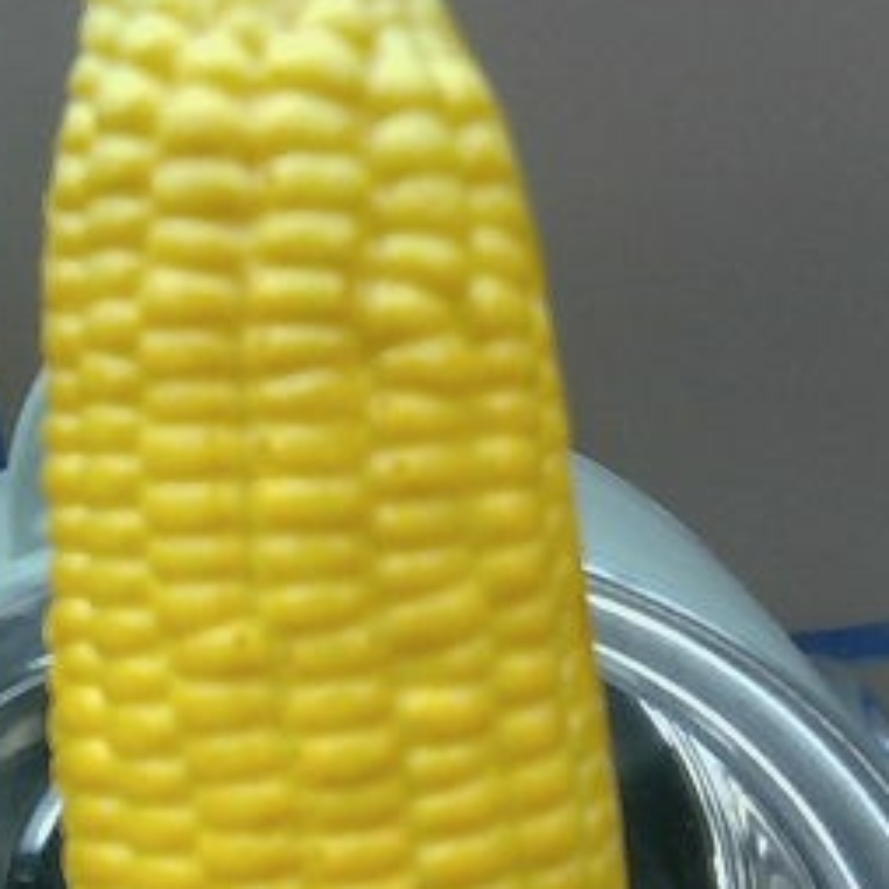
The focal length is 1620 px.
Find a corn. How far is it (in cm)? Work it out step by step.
Location: (337, 764)
Endpoints: (50, 628), (576, 568)
Span in the image = sqrt((576 - 50)^2 + (628 - 568)^2) = 529 px
Actual span: about 4.2 cm
Depth = focal length * actual span / span in the image = 1620 * 4.2 / 529 = 12.9 cm
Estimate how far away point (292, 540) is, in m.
0.12
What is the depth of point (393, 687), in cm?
12.1
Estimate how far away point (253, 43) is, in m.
0.12
